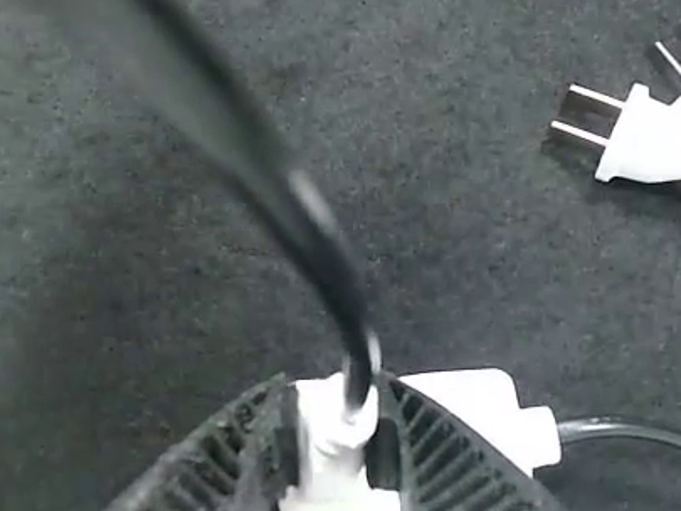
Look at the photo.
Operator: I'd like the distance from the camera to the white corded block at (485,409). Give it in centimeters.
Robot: 14.4 centimeters.
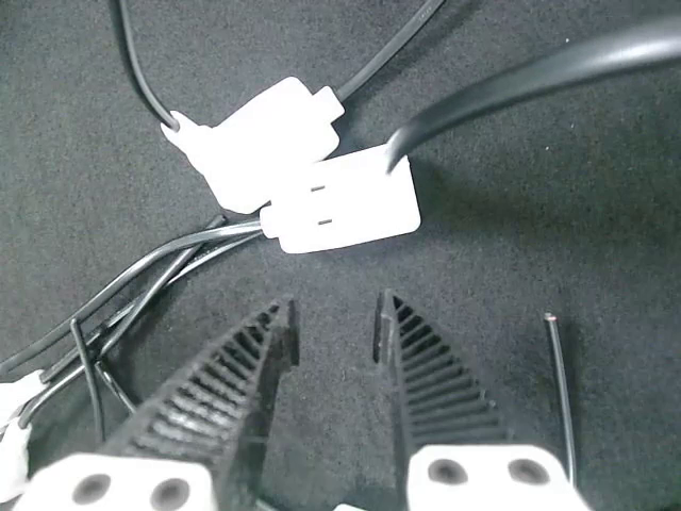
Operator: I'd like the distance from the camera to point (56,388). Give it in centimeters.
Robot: 22.2 centimeters.
